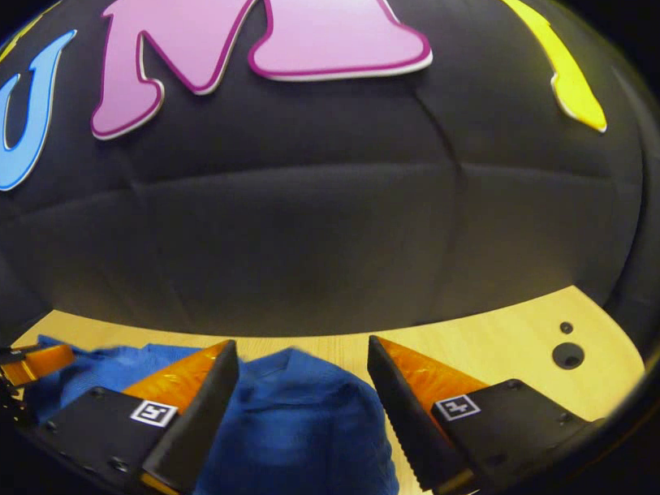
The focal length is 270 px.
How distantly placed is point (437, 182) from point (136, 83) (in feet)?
1.051

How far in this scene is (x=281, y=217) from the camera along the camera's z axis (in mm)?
239

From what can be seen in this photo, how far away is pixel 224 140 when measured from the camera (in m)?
0.197

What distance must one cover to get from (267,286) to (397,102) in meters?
0.249

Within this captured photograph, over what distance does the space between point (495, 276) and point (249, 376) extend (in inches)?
13.01

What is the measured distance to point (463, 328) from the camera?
30.8cm

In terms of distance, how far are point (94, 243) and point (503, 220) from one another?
51.6 cm

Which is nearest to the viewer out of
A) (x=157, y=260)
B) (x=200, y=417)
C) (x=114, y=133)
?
(x=200, y=417)

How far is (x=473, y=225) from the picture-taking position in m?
0.248

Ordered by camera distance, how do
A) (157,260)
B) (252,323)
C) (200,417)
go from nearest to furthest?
(200,417), (157,260), (252,323)

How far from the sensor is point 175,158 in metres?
0.202

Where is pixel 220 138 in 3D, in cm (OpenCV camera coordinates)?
(-9.4, -10.9, 19.6)

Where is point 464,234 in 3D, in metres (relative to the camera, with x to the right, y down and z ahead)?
(0.145, -0.015, 0.253)

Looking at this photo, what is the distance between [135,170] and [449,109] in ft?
1.027

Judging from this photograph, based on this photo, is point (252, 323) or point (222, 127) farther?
point (252, 323)

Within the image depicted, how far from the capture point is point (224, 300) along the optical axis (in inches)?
11.61

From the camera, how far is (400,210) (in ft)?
0.780

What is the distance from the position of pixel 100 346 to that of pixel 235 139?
443 mm

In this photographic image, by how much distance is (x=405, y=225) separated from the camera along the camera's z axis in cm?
24.7

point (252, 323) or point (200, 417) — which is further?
point (252, 323)

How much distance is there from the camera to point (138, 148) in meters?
0.191

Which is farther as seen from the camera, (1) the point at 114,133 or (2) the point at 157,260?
(2) the point at 157,260

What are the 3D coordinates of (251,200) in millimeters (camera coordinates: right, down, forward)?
(-72, -50, 229)
